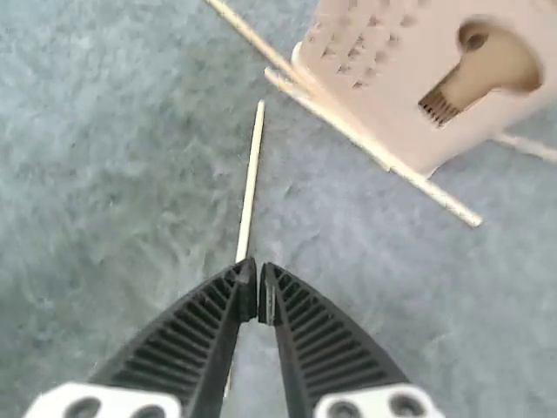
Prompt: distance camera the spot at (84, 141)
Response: approximately 24.4 centimeters

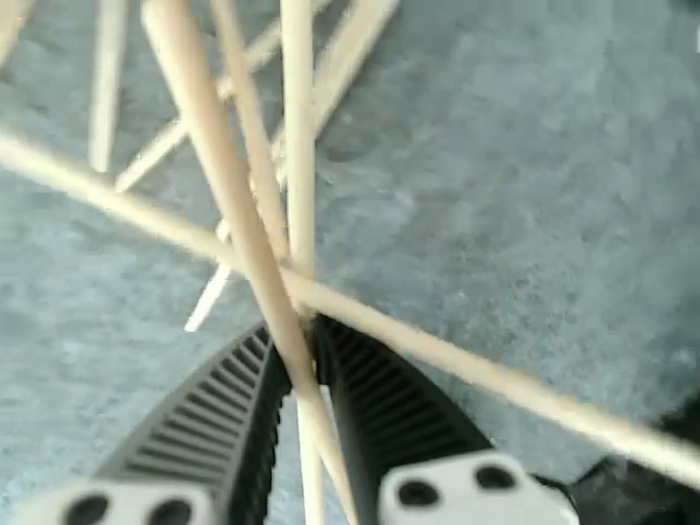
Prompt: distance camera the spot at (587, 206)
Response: approximately 21.8 centimeters

